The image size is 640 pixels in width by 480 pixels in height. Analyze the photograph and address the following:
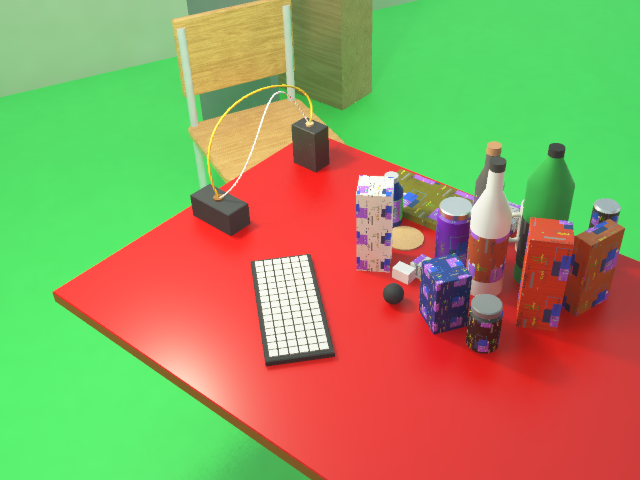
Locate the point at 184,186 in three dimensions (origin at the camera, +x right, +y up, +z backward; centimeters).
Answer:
(-56.8, 22.4, -337.1)

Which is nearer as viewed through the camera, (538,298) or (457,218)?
(538,298)

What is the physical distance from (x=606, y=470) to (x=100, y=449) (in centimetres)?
151.0

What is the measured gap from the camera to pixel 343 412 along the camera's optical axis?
139.6 centimetres

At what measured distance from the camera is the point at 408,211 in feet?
6.00

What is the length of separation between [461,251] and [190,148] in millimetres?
2198

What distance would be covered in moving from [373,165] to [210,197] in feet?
1.44

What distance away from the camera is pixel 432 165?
343.9 centimetres

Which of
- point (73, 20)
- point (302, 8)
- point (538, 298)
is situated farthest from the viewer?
point (73, 20)

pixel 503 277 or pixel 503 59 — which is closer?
pixel 503 277

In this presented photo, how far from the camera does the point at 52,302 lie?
2817 mm

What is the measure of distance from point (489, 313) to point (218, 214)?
66.7 centimetres

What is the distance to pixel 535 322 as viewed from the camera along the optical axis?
5.027 feet

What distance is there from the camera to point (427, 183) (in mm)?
1917

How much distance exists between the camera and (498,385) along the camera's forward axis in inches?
56.45

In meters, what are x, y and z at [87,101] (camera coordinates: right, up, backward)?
(-1.158, 0.690, -4.005)

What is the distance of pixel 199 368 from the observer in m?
1.49
